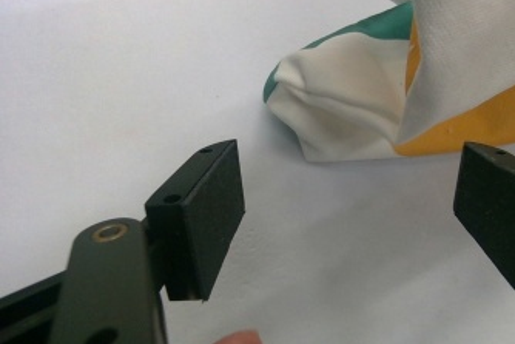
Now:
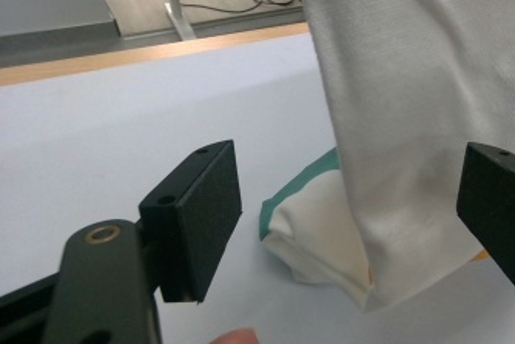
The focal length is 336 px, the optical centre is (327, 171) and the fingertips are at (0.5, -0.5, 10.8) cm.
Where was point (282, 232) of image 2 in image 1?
[291, 83]
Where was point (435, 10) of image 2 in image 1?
out of view
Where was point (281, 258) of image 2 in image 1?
[288, 124]
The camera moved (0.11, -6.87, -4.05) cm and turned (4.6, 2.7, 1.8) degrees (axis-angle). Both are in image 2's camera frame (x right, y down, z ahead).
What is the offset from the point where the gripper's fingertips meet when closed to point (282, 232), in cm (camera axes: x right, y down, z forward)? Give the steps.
In image 1: (291, 83)
Lens distortion: small
With the camera's turn undone = (291, 83) rotated by (-4.6, -2.7, -1.8) degrees = (273, 112)
Parallax in y = 112 - 232 = -120 px
Pixels from centre = 112 - 171 = -59 px
Depth = (focal length * move down - pixels from centre * move ahead) / parallax = (336 * (-6.87) - (-59) * (-4.05)) / (-120) = (-2308.32 - 238.95) / (-120) = -2547.27 / (-120) = 21.2 cm
Right of the camera = (x - centre x) * depth / focal length = (282 - 327) * 21.2 / 336 = -2.8 cm
Down from the camera = (y - centre y) * depth / focal length = (232 - 171) * 21.2 / 336 = 3.8 cm
Offset = (right, down, depth) - fingertips = (-2.8, 3.8, 21.2) - (0.5, -0.5, 10.8) = (-3.3, 4.3, 10.4) cm
Between the fingers? no
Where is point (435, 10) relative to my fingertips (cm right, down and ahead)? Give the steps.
In image 1: out of view, so can't triangulate
Depth by eye ~ 10.2 cm
Right of the camera = (x - centre x) * depth / focal length = (435 - 327) * 10.2 / 336 = 3.3 cm
Down from the camera = (y - centre y) * depth / focal length = (10 - 171) * 10.2 / 336 = -4.9 cm
Offset = (right, down, depth) - fingertips = (3.3, -4.9, 10.2) - (0.5, -0.5, 10.8) = (2.8, -4.4, -0.6) cm
Between the fingers? no
